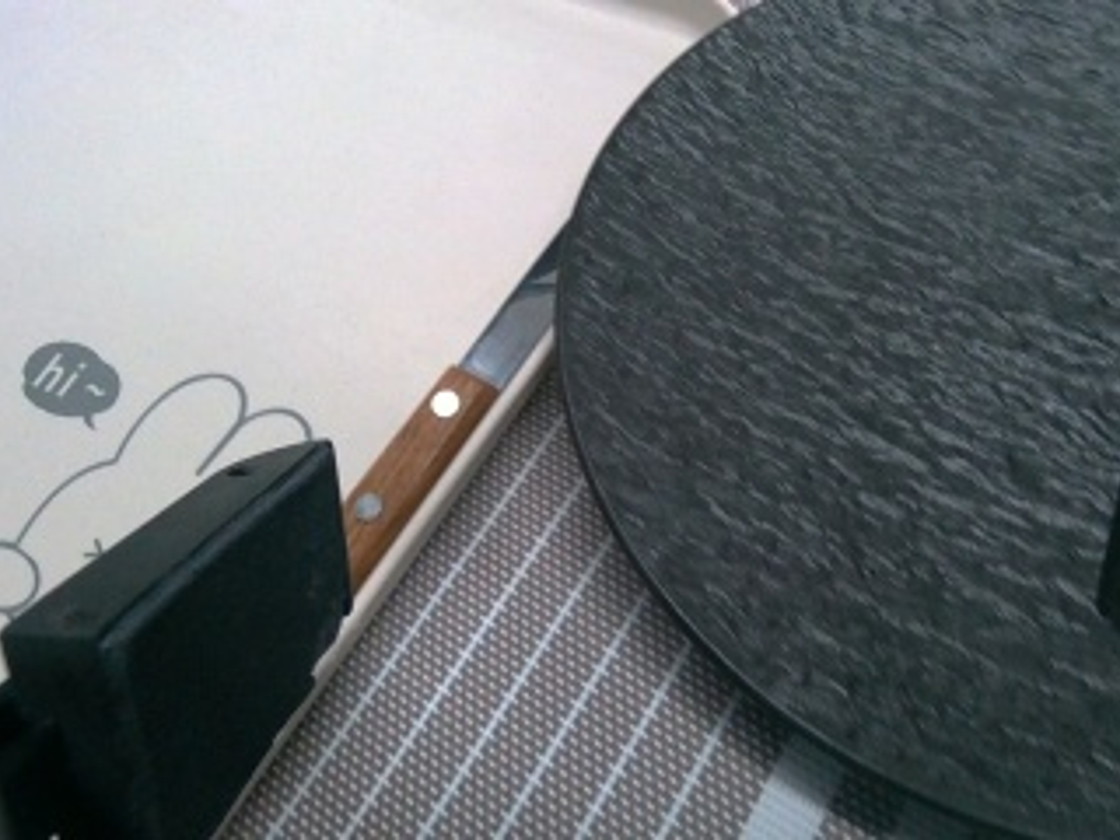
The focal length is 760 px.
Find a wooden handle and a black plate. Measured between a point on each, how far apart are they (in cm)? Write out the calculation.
Wooden handle: at (397, 484), depth ≈ 15.8 cm
Black plate: at (981, 236), depth ≈ 17.2 cm
Offset in the image plane ≈ 13.9 cm
Depth offset = 17.2 - 15.8 = 1.4 cm
Distance = sqrt(offset in the image plane^2 + depth offset^2) = sqrt(13.9^2 + 1.4^2) = 14.0 cm
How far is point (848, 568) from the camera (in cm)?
13.9
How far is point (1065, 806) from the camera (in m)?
0.116
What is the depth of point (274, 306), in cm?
19.9
